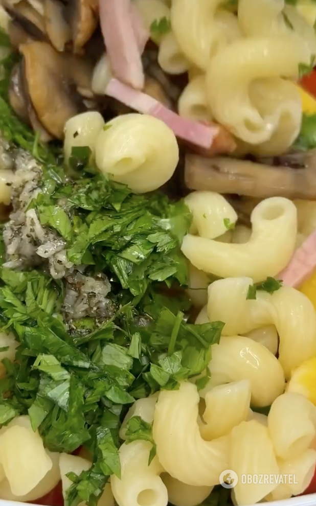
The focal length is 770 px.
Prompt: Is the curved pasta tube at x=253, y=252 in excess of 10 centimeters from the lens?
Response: Yes.

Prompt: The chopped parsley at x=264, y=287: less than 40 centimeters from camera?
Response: Yes.

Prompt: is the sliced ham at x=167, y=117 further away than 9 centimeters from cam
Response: Yes.

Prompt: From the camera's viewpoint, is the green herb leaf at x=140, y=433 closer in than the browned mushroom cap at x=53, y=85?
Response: Yes.

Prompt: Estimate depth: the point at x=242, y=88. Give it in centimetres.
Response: 22.0

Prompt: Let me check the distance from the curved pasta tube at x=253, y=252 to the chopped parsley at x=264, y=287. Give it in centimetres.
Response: 1.0

